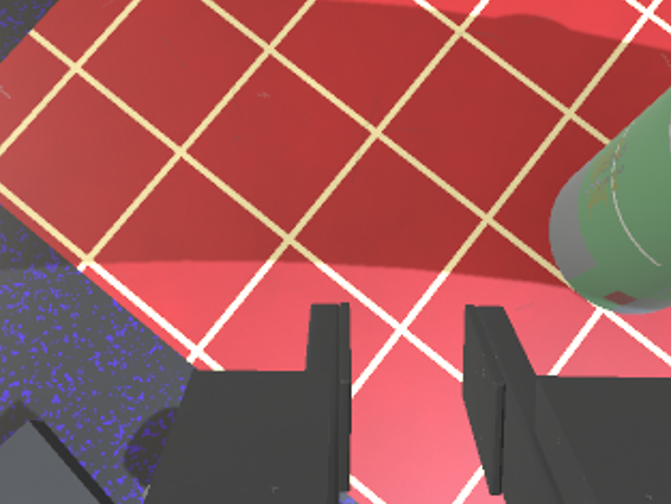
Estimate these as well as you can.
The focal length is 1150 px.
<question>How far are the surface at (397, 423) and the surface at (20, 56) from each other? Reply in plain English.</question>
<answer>approx 17.9 cm</answer>
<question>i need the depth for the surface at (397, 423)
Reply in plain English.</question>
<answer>38.0 cm or so.</answer>
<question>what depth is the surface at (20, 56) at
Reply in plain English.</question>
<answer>39.4 cm or so.</answer>
